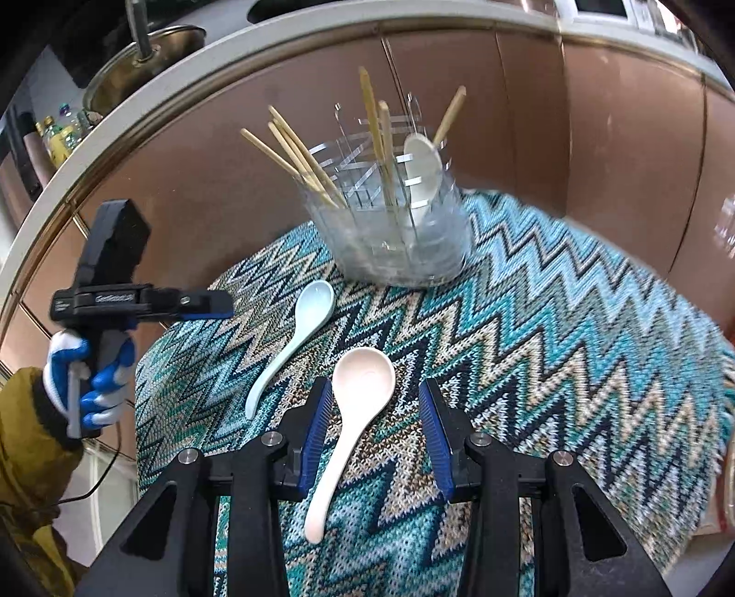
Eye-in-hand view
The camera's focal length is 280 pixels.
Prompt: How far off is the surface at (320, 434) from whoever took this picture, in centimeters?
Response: 9 centimeters.

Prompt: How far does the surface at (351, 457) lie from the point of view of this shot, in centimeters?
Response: 18 centimeters.

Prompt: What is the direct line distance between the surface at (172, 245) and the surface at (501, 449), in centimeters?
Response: 48 centimeters.

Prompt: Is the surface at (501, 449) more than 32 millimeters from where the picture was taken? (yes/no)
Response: Yes.

